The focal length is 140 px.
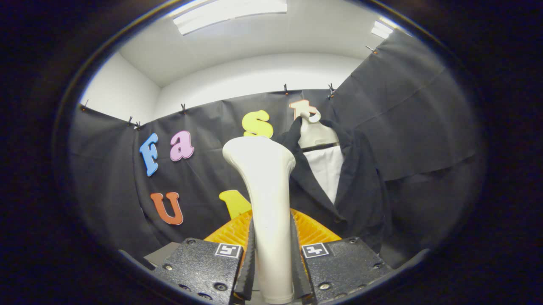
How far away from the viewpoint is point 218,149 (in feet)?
2.676

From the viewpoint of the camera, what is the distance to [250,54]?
127.4 cm

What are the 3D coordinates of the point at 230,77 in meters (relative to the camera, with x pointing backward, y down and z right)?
(-1.183, -0.954, -0.487)

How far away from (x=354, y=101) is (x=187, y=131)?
113.1 centimetres

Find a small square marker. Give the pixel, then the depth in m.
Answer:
(228, 250), 0.058 m

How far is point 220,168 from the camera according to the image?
0.799 metres

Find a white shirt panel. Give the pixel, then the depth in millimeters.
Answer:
(328, 170), 354 millimeters

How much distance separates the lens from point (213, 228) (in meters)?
0.709

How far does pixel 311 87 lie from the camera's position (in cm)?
108.1

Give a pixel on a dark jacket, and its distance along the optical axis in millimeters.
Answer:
(360, 187), 336 millimeters

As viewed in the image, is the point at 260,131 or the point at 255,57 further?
the point at 255,57

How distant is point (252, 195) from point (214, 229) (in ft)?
2.868

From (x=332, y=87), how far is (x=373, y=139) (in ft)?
2.095

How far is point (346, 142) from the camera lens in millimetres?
370

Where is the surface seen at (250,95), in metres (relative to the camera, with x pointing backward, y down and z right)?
(-0.890, -0.489, -0.176)

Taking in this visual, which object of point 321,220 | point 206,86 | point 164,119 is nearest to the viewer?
point 321,220

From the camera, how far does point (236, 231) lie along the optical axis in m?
0.092

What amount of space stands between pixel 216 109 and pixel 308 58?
1.442 meters

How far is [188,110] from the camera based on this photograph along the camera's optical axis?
2.752ft

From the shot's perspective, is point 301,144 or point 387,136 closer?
point 301,144

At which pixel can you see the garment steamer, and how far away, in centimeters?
(266, 203), 11.1 centimeters

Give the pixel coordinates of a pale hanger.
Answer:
(316, 133)

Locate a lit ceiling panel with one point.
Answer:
(229, 10)
